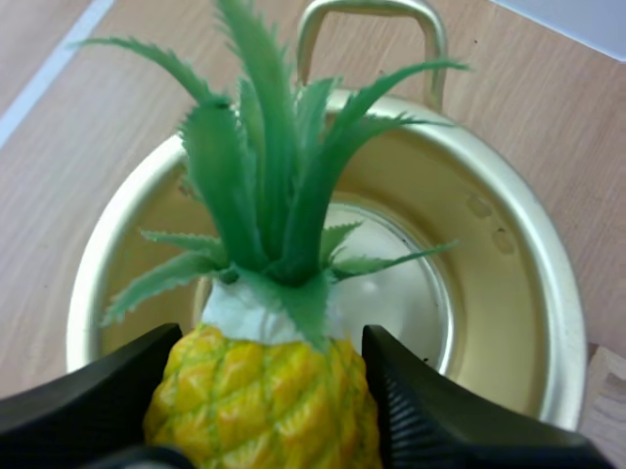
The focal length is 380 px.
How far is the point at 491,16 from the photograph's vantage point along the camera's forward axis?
0.694 feet

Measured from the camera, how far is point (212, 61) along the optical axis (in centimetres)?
21.8

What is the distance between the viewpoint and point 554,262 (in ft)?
0.379

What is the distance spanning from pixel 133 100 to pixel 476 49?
0.196 metres

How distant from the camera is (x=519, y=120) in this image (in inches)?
7.88

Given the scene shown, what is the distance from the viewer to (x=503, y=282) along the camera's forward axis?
0.137m

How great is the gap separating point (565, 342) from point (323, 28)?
0.648 feet

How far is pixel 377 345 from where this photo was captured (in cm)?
10.3

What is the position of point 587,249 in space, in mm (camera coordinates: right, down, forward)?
(134, 6, 187)

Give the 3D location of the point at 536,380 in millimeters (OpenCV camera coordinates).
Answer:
(68, 44, 117)

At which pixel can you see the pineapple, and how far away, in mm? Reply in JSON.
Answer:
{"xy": [262, 403], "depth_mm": 75}

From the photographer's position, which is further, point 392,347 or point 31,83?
point 31,83

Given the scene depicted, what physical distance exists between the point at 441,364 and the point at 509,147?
11.8 cm

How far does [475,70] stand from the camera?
20.7 centimetres

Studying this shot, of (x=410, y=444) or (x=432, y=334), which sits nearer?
(x=410, y=444)

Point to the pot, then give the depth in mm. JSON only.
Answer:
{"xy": [528, 285], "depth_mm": 123}

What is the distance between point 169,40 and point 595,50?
23.9cm

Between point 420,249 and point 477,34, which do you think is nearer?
point 420,249

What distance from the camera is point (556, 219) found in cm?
19.0
